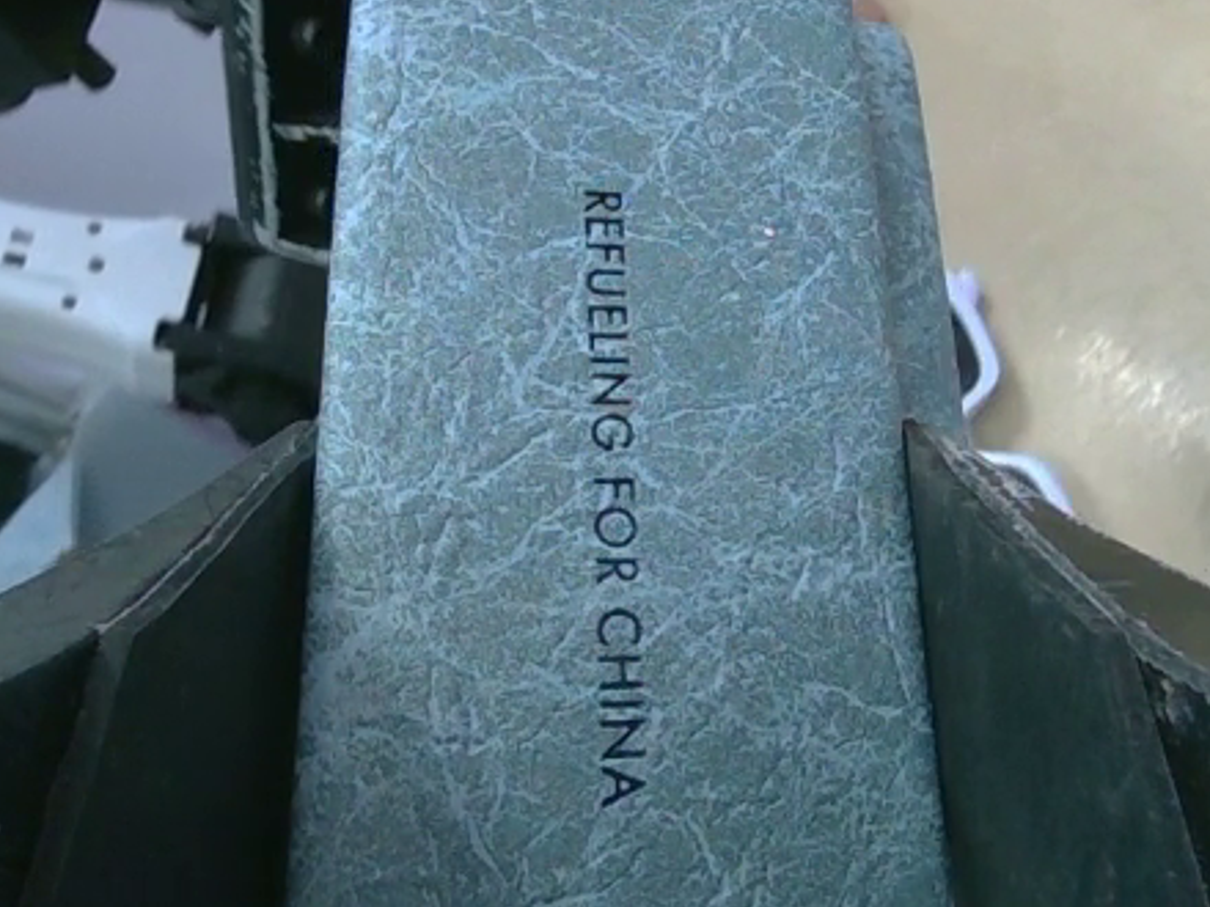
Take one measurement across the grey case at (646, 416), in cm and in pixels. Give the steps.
Physical span ≈ 7.5 cm
Edges: (322, 413), (955, 419)
Span in pixels = √((955 − 322)² + (419 − 413)²) = 633 px
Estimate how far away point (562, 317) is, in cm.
13.5
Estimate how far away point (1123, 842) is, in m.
0.083
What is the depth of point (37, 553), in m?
0.718
